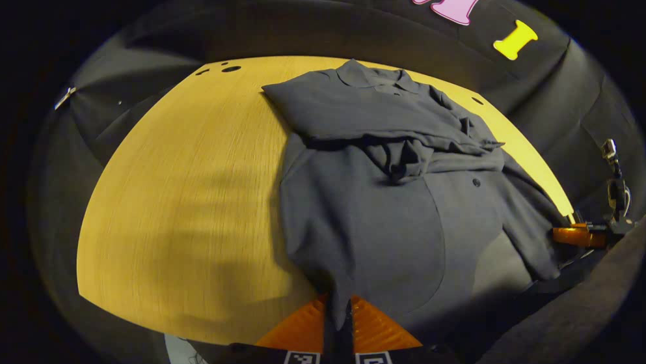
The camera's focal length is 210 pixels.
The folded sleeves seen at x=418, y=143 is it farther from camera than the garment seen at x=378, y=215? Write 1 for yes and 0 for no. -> 1
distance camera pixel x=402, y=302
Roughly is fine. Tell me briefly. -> From the lens, pixel x=402, y=302 is about 132 mm away.
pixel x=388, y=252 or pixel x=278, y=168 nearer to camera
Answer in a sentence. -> Of pixel x=278, y=168 and pixel x=388, y=252, the one nearer the lens is pixel x=388, y=252.
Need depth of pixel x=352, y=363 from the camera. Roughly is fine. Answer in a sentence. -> The estimated depth of pixel x=352, y=363 from the camera is 49 mm.
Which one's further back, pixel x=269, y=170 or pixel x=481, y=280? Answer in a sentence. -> In this photo, of pixel x=269, y=170 and pixel x=481, y=280, the more distant one is pixel x=269, y=170.
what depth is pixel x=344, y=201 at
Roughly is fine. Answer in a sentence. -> From the look of it, pixel x=344, y=201 is 183 mm from the camera.
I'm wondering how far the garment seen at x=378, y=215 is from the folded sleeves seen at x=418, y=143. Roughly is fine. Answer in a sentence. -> The Euclidean distance from the folded sleeves seen at x=418, y=143 to the garment seen at x=378, y=215 measures 123 mm.
